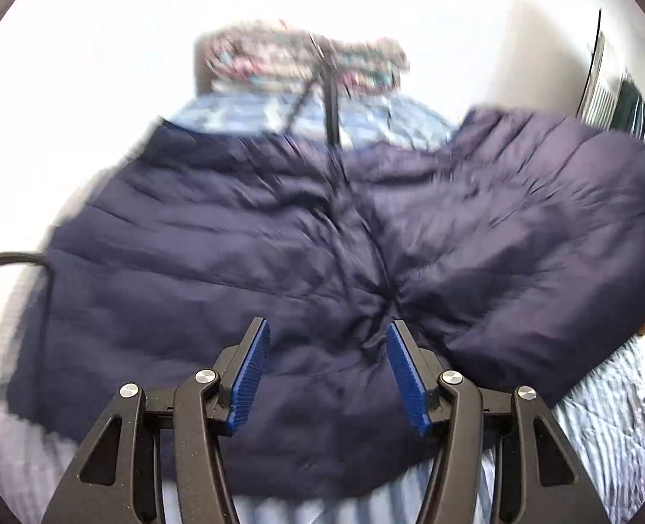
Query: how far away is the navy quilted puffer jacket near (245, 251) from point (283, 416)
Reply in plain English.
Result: Looks like 5.8in.
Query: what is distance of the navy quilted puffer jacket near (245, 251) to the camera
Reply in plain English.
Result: 9.3in from the camera.
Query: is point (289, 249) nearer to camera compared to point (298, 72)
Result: Yes
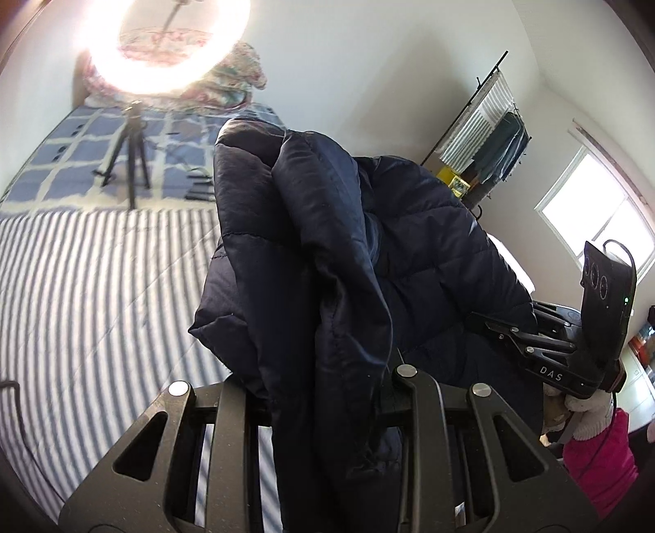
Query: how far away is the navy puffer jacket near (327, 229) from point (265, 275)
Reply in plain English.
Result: Looks like 1.1in.
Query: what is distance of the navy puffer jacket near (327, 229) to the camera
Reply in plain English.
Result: 3.5in from the camera.
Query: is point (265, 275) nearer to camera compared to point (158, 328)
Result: Yes
